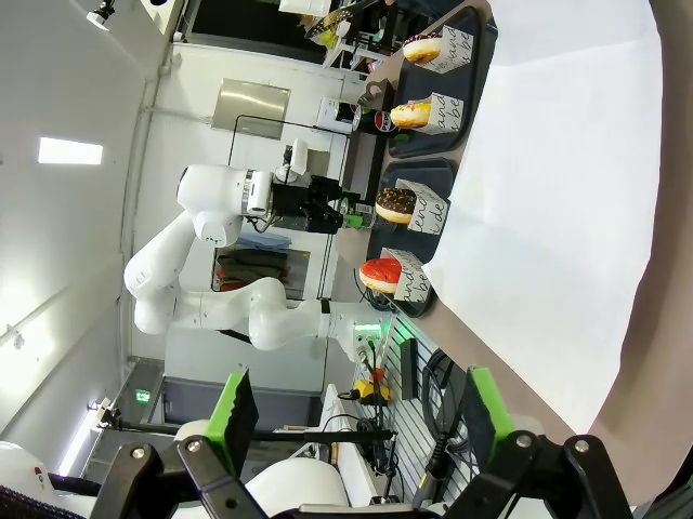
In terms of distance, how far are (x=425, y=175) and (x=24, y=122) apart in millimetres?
2651

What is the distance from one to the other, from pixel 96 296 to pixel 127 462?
3.841 metres

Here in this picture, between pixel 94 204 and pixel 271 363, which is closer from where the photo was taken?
pixel 94 204

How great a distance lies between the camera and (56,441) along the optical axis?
8.003ft

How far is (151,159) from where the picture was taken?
12.079 ft

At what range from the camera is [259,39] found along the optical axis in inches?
138.57

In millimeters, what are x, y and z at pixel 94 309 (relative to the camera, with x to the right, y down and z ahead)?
(-2366, 399, 3131)

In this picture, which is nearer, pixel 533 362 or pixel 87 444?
pixel 533 362

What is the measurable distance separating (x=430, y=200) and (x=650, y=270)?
36.4 centimetres

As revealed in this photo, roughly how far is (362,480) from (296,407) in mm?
3598

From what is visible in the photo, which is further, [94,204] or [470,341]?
[94,204]

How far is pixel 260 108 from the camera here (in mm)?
3719

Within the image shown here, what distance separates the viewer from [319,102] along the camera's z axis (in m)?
3.776

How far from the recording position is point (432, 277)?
0.511 meters

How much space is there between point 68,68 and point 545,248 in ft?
10.631

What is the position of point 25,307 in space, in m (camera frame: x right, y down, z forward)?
(-2.284, 0.287, 2.099)

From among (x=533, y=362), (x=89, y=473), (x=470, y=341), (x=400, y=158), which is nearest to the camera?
(x=533, y=362)

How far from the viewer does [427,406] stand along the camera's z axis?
833mm

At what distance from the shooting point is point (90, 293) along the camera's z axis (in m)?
3.032

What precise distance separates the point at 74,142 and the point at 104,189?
2.250ft

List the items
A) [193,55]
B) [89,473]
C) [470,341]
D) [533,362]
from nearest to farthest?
[533,362] < [470,341] < [89,473] < [193,55]

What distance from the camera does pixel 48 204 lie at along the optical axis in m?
2.279

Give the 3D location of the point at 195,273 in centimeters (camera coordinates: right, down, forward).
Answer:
(-160.8, 6.2, 394.3)
